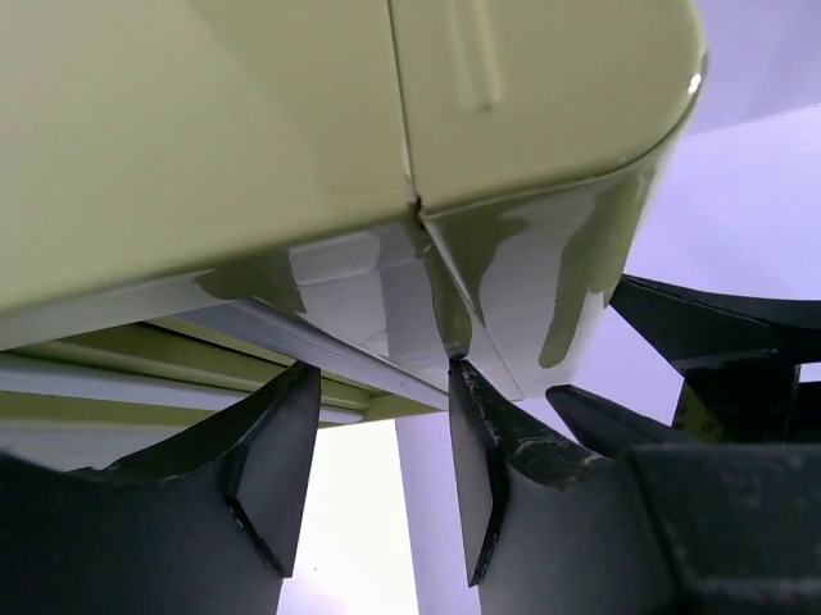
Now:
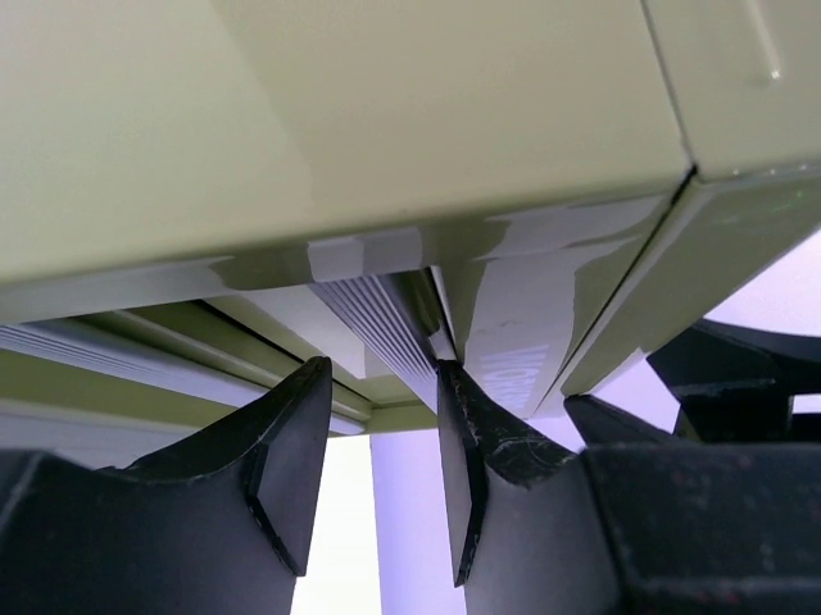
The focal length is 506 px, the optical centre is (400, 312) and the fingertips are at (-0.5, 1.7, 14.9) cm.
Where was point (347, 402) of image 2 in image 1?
[340, 396]
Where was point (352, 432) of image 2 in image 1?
[350, 421]
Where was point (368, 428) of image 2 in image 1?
[367, 416]
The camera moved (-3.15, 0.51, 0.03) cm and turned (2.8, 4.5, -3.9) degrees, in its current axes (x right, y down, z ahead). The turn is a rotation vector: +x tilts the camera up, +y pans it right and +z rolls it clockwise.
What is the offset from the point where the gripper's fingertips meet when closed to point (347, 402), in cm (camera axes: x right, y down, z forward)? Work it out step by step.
Same point in image 1: (340, 396)
Lens distortion: small
Without the rotation = (340, 396) rotated by (-2.8, -4.5, 3.9) degrees = (292, 417)
Shift in x = 292 - 347 = -55 px
Pixels from centre = 292 - 400 = -108 px
Depth = (focal length * move right - pixels from centre * move ahead) / shift = (506 * (-3.15) - (-108) * 0.03) / (-55) = (-1593.9 - (-3.24)) / (-55) = -1590.66 / (-55) = 28.9 cm
Right of the camera = (x - centre x) * depth / focal length = (347 - 400) * 28.9 / 506 = -3.0 cm
Down from the camera = (y - centre y) * depth / focal length = (402 - 312) * 28.9 / 506 = 5.1 cm
From the fingertips = (right, down, depth) - fingertips = (-3.0, 5.1, 28.9) - (-0.5, 1.7, 14.9) = (-2.5, 3.4, 14.0) cm
Would closing now pinch that exact spot? no
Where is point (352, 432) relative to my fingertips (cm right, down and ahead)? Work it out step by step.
Same point in image 1: (350, 421)
Lens distortion: small
Without the rotation = (350, 421) rotated by (-2.8, -4.5, 3.9) degrees = (300, 443)
Shift in x = 300 - 352 = -52 px
Pixels from centre = 300 - 400 = -100 px
Depth = (focal length * move right - pixels from centre * move ahead) / shift = (506 * (-3.15) - (-100) * 0.03) / (-52) = (-1593.9 - (-3)) / (-52) = -1590.9 / (-52) = 30.6 cm
Right of the camera = (x - centre x) * depth / focal length = (352 - 400) * 30.6 / 506 = -2.9 cm
Down from the camera = (y - centre y) * depth / focal length = (432 - 312) * 30.6 / 506 = 7.3 cm
From the fingertips = (right, down, depth) - fingertips = (-2.9, 7.3, 30.6) - (-0.5, 1.7, 14.9) = (-2.4, 5.6, 15.7) cm
Would closing now pinch that exact spot? no
